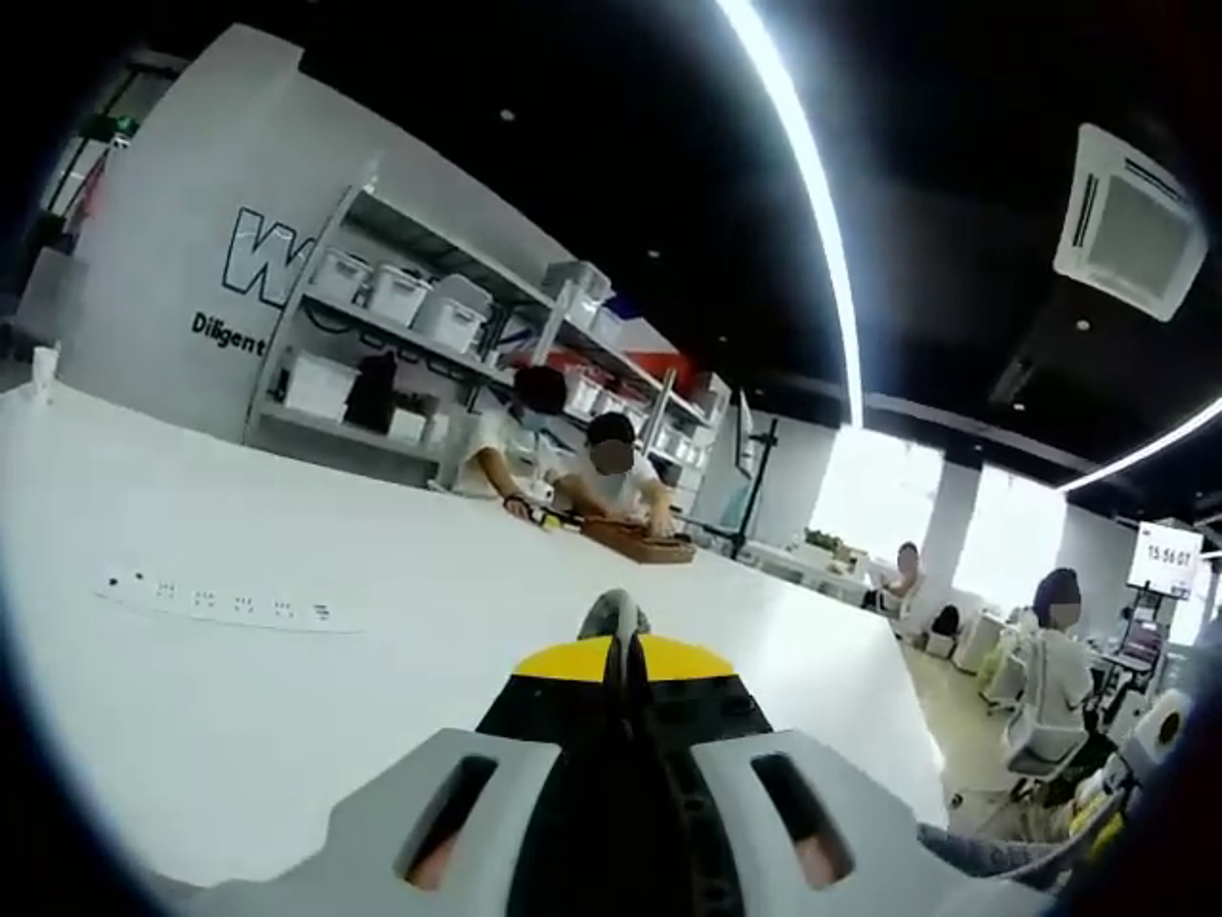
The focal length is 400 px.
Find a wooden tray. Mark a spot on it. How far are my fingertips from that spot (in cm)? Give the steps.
Where the fingertips would meet: at (609, 613), depth ~ 12.4 cm
Wooden tray: at (625, 539), depth ~ 111.7 cm
Forward = object depth - fingertip depth = 111.7 - 12.4 = 99.3 cm
Right of the fingertips ~ 2.3 cm
Down from the fingertips ~ 18.0 cm
Distance = sqrt(forward**2 + right**2 + down**2) = sqrt(99.3**2 + 2.3**2 + 18.0**2) = 100.9 cm
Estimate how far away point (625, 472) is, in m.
1.706
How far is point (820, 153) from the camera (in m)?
1.222
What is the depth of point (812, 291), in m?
2.837
